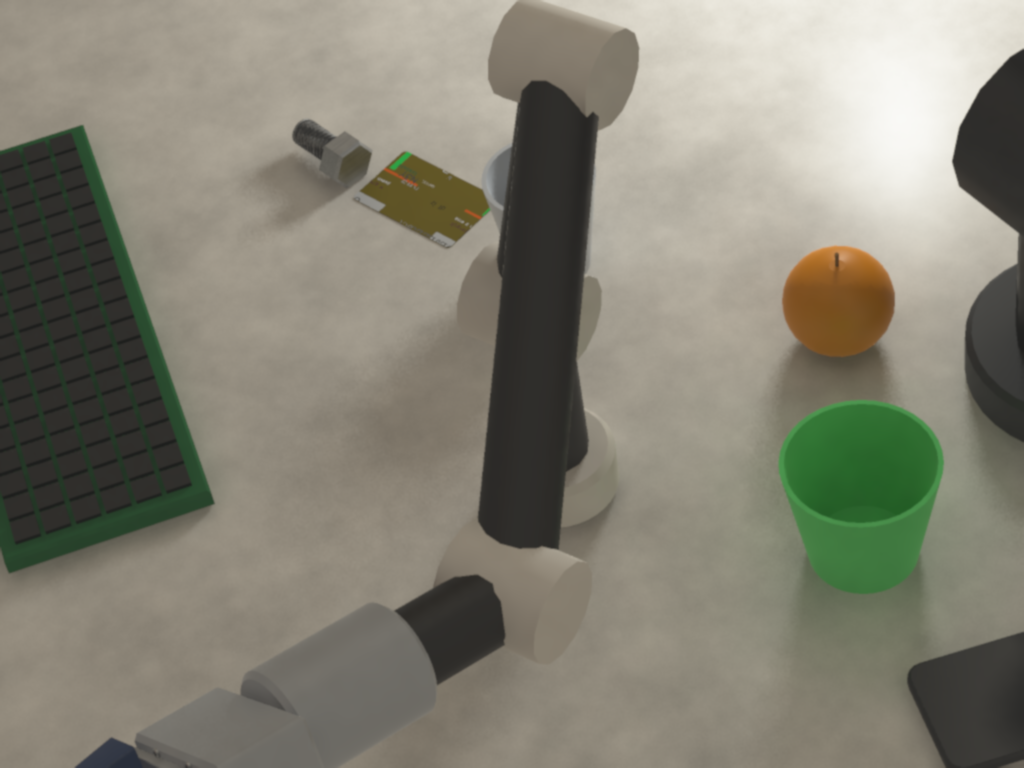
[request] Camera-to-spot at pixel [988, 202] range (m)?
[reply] 1.51
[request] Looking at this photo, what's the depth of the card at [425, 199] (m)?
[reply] 1.78
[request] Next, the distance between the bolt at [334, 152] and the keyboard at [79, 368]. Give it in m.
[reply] 0.23
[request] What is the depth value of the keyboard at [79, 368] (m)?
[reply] 1.69
